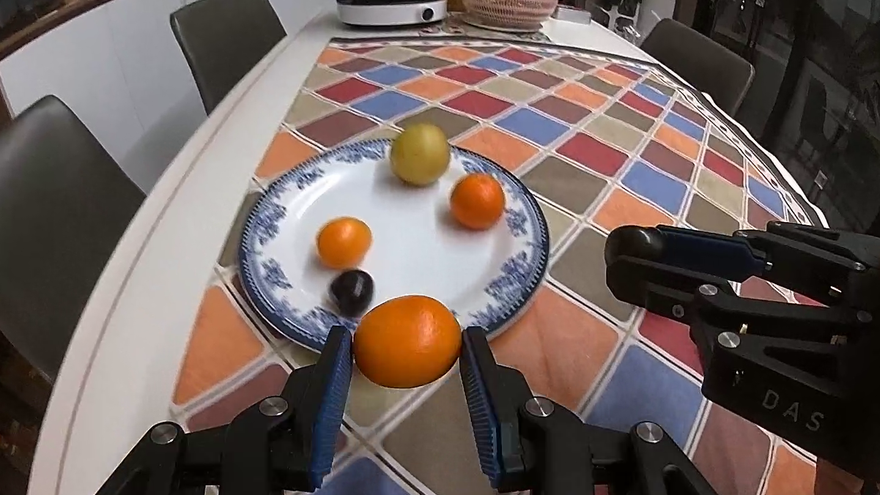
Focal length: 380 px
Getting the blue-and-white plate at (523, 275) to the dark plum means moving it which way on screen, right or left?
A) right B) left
B) left
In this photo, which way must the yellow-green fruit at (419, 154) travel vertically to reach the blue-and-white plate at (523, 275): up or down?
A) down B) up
A) down
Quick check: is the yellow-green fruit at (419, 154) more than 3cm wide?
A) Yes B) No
A) Yes
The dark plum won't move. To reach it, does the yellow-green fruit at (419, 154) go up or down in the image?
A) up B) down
B) down
